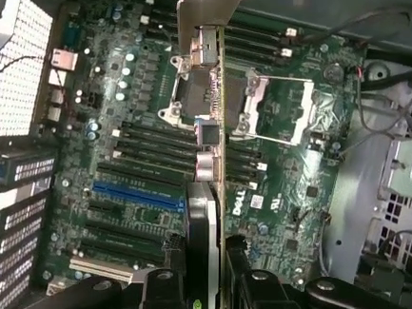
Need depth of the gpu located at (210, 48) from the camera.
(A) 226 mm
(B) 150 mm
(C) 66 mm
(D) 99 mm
B
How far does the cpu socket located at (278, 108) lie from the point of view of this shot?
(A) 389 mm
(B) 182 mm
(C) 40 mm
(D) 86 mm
A
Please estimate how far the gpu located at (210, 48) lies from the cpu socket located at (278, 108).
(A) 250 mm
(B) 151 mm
A
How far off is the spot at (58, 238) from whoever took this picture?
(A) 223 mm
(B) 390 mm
B
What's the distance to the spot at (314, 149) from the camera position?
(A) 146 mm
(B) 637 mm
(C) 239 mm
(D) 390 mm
D
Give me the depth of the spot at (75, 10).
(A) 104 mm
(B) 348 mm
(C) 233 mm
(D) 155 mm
B
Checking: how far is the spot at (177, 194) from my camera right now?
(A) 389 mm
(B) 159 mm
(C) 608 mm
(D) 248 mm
A
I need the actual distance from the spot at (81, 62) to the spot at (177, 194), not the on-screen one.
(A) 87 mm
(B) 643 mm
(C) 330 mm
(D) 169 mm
D
